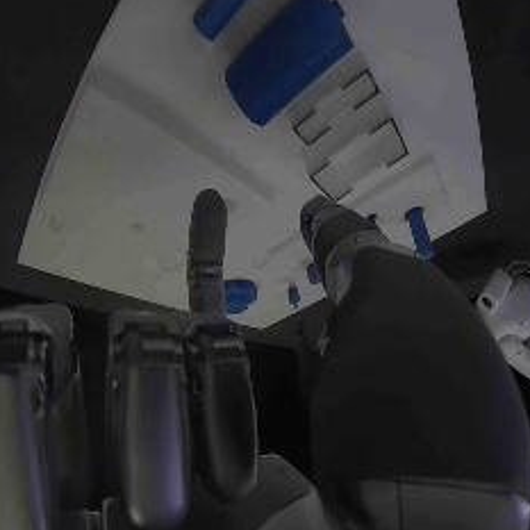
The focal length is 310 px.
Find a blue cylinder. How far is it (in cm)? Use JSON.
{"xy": [310, 32], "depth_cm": 11.6}
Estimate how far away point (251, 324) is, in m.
0.499
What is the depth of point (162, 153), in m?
0.182
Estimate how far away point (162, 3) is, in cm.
11.9
